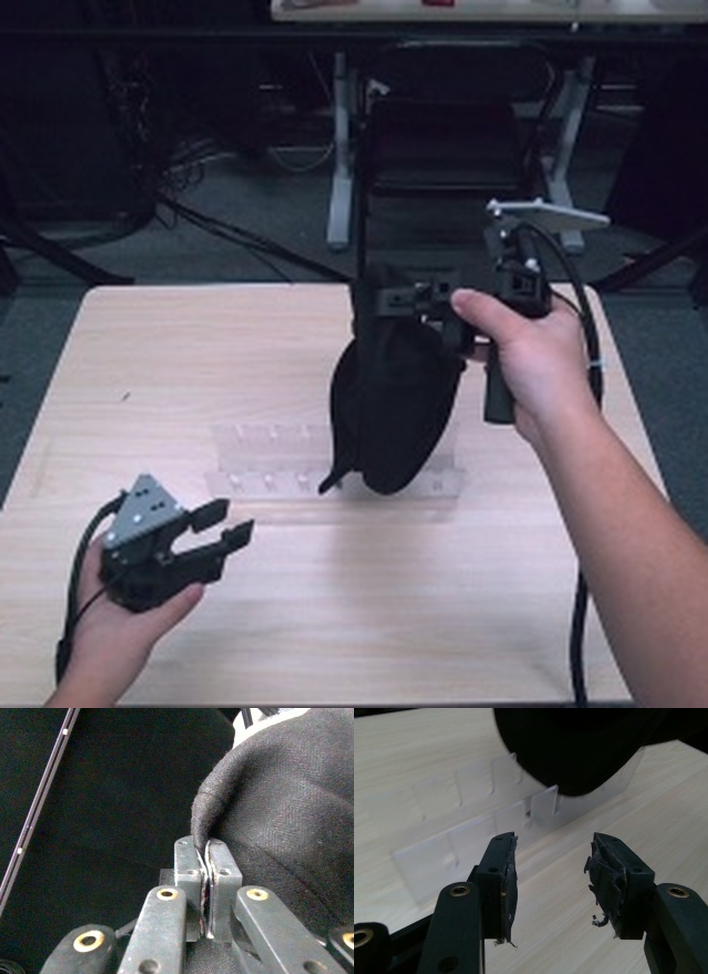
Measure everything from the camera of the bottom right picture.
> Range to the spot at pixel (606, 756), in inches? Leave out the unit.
7.1
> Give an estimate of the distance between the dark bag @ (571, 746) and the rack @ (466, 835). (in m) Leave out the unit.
0.118
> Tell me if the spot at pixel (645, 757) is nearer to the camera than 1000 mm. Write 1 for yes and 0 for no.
1
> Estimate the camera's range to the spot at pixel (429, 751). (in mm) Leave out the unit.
358
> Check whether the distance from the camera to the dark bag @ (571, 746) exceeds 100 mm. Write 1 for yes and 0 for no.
1
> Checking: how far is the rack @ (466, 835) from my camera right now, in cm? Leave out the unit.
18.4
